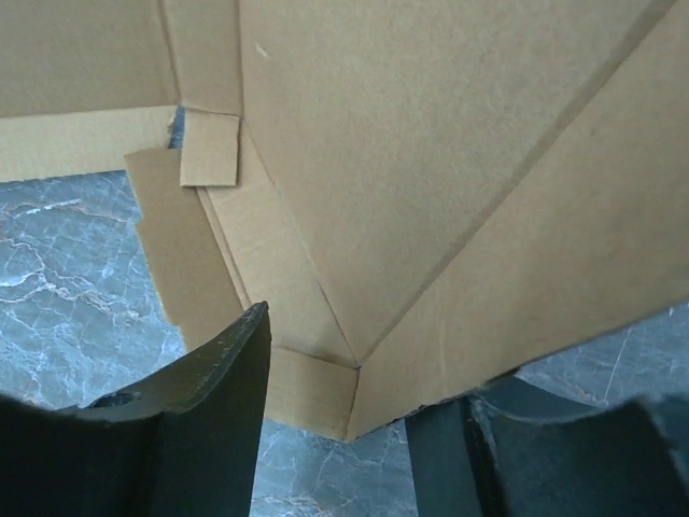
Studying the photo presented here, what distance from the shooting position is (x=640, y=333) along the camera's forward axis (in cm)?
17.9

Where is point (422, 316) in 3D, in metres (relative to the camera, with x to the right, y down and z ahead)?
(0.018, 0.014, 0.110)

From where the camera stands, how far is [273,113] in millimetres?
174

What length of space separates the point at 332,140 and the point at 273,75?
0.152 feet

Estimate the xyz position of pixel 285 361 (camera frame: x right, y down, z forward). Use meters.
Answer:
(-0.023, 0.039, 0.178)

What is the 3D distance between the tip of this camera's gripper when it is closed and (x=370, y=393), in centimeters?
3.1

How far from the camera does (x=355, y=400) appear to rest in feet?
0.57

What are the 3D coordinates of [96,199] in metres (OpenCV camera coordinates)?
(-0.117, -0.028, 0.216)

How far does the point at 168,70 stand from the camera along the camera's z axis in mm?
189

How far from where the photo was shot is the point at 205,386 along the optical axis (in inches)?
3.19

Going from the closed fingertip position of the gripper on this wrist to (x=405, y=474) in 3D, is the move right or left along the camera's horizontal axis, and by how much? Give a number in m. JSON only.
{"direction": "right", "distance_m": 0.026}

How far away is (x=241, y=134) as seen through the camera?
0.21 metres

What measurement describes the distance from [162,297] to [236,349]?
0.10 metres

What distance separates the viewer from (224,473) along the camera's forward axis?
3.08 inches

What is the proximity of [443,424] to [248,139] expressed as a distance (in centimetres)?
17.1

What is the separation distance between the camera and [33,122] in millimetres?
195

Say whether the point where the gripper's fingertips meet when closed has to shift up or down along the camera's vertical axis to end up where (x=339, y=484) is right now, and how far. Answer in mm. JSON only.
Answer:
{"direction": "down", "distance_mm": 65}

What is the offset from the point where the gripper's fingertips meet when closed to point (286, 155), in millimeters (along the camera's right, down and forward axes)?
(-18, -56, 27)

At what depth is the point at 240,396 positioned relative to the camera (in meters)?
0.09

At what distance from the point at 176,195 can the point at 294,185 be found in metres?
0.06

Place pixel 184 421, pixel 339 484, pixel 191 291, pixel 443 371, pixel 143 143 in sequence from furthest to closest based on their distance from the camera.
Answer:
pixel 143 143 > pixel 191 291 > pixel 339 484 > pixel 443 371 > pixel 184 421

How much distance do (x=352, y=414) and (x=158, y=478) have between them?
0.12 m

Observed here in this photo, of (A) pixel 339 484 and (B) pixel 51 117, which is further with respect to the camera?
(B) pixel 51 117

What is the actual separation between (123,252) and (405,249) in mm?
148

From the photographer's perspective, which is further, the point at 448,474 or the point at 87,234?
the point at 87,234

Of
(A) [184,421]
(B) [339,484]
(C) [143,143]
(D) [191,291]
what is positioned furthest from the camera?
(C) [143,143]
